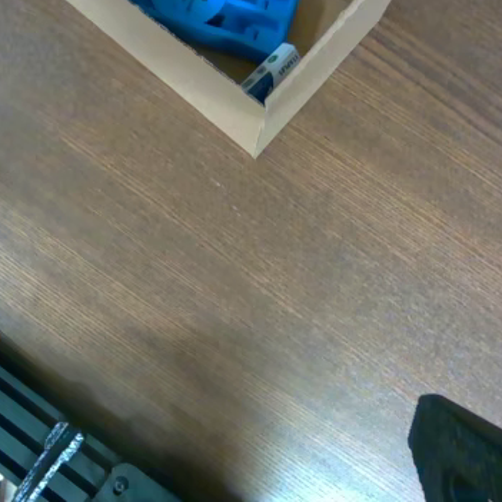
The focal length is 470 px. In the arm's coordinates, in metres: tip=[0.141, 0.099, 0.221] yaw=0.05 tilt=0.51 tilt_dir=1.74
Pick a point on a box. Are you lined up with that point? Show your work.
Box: pixel (356, 13)
Where the gripper would land: (215, 317)
Gap right in the image: about 0.078 m
Gap up in the image: about 0.168 m
Image right, in the arm's axes = (cos(yaw), sin(yaw)) = (cos(0.05), sin(0.05)) = (0.999, 0.050)
Image up, in the arm's axes = (-sin(yaw), cos(yaw)) = (-0.050, 0.999)
Move = gap right * image right + gap up * image up = 0.078 * (0.999, 0.050) + 0.168 * (-0.050, 0.999) = (0.070, 0.172) m
Goal = tip + move = (0.141, 0.099) + (0.070, 0.172) = (0.211, 0.271) m
Length of the move = sqrt(0.070^2 + 0.172^2) = 0.186 m
Lined up (within 0.02 m)? 0.186 >= 0.02, so no
